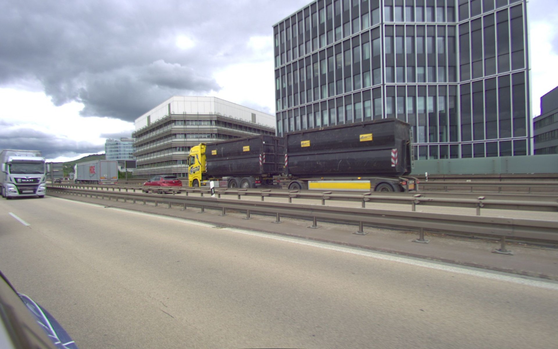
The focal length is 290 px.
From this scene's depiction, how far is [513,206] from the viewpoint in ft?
20.3

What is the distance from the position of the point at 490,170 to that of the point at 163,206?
747 inches

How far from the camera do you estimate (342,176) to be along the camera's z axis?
51.1 ft

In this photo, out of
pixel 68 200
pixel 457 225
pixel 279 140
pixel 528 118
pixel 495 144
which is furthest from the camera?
pixel 495 144

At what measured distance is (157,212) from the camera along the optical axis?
12.5 meters

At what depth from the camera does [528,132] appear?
36.4 m

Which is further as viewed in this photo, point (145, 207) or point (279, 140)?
point (279, 140)

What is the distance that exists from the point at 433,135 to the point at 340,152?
4.23 metres

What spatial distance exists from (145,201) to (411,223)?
13181mm

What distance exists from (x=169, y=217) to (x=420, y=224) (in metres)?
8.95

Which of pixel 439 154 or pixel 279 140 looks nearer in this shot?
pixel 439 154

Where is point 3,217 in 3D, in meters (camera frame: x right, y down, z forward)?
(-11.73, 1.83, 12.53)

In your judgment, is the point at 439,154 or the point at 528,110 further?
the point at 528,110

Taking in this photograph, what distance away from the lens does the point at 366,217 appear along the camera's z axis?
6.33 m

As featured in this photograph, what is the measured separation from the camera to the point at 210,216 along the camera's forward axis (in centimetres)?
1054

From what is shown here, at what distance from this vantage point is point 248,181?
1959 cm

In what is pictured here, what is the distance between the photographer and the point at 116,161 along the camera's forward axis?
4260 centimetres

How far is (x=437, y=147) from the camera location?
1262cm

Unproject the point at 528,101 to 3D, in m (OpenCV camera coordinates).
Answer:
(31.95, -8.87, 36.56)

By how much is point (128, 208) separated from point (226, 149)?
8.45m

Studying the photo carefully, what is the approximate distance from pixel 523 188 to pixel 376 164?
32.7ft

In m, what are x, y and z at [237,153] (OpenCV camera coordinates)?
(-2.60, -1.34, 20.44)

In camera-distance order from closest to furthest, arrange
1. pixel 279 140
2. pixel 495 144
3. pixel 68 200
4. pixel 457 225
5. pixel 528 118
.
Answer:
1. pixel 457 225
2. pixel 279 140
3. pixel 68 200
4. pixel 528 118
5. pixel 495 144
